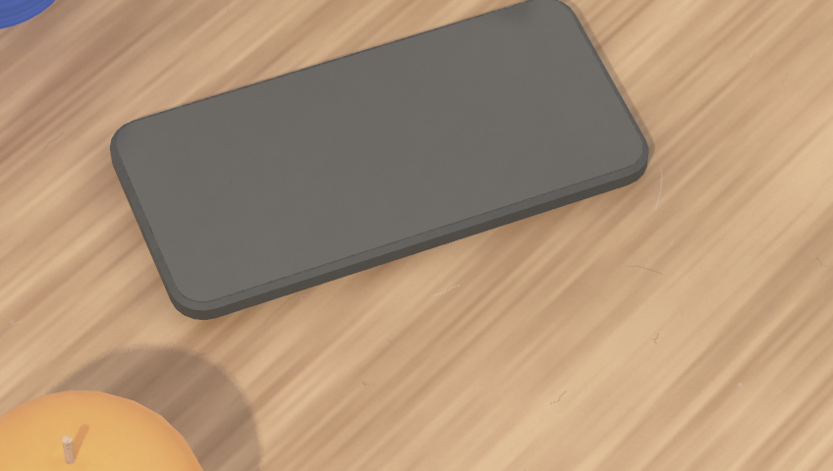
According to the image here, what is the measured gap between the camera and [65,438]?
726 millimetres

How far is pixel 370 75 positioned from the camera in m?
0.881

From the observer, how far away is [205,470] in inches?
31.87

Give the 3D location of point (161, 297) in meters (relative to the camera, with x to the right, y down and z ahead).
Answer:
(-0.074, 0.018, 0.842)

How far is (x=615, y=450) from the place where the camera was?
2.676 feet

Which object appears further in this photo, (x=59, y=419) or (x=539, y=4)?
(x=539, y=4)

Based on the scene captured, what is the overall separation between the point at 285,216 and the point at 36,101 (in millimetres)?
91

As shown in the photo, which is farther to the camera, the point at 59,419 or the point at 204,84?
the point at 204,84

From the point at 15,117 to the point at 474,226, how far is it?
0.146 m

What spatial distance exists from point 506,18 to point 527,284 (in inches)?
3.71

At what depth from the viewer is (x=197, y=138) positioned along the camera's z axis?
0.866 m

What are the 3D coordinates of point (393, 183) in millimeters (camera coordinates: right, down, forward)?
(-7, -16, 858)

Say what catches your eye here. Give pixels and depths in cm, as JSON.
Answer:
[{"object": "phone", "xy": [375, 157], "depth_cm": 86.3}]

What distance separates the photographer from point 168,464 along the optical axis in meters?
0.743

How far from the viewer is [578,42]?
89.0cm

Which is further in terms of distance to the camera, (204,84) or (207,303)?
(204,84)

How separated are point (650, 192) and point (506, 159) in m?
0.045

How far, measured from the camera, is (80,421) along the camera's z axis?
74.3 cm
